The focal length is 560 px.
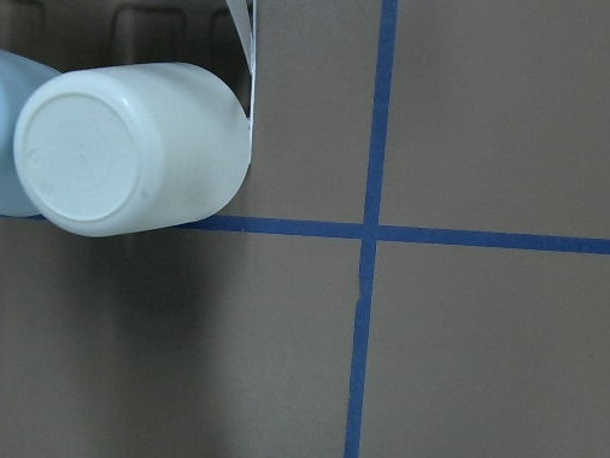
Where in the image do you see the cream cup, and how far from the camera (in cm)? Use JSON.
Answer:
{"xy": [130, 147], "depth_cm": 18.9}

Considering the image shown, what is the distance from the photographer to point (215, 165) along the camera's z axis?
227 mm

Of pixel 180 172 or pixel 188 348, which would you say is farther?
pixel 188 348

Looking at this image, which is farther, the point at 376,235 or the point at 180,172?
the point at 376,235

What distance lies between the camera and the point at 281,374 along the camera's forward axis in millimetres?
365

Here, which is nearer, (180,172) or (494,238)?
(180,172)

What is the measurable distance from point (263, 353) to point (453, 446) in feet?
0.47

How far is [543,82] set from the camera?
0.36 meters

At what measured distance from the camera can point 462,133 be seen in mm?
357

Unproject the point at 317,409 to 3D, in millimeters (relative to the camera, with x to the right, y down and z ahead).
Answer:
(8, 120, 368)

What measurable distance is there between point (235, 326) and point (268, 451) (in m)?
0.09

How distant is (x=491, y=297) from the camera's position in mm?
367

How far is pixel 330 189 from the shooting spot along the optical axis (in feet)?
1.17

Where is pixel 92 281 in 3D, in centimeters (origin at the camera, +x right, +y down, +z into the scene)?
(-13.7, 3.4, 35.3)

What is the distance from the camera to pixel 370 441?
372 mm

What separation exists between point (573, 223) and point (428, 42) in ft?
0.49

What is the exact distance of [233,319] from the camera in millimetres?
360

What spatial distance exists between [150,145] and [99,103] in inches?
0.85
